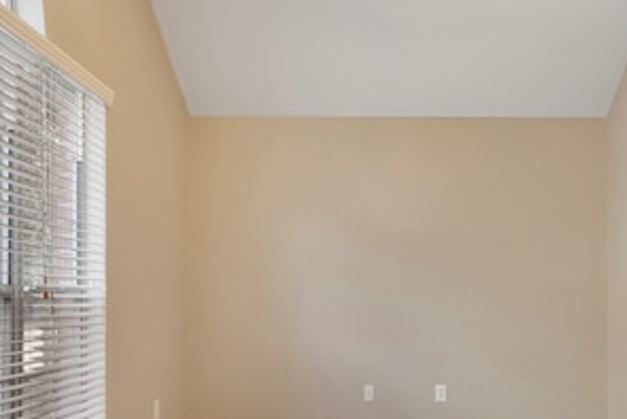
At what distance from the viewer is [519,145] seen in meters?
3.73

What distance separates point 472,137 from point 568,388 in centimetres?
194

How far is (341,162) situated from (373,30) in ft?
2.91

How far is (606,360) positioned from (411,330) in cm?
143

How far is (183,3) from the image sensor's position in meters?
3.46

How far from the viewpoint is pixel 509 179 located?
3694 mm

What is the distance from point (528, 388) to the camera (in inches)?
135

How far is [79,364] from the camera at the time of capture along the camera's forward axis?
2414 millimetres

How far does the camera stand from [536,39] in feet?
11.1

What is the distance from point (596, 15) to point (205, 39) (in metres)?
2.43

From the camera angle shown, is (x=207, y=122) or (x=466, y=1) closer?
(x=466, y=1)

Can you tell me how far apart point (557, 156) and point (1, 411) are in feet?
11.7

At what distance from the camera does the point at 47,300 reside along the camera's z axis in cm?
228

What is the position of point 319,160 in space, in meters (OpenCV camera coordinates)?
(0.08, -0.32, 3.86)

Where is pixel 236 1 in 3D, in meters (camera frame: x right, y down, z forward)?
(-0.41, -1.20, 3.42)

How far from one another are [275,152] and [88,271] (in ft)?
5.46

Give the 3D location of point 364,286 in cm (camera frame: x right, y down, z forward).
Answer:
(39, 56, 367)

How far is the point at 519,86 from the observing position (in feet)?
11.8

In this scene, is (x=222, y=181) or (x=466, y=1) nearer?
(x=466, y=1)

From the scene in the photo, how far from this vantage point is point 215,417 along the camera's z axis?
3.62 meters
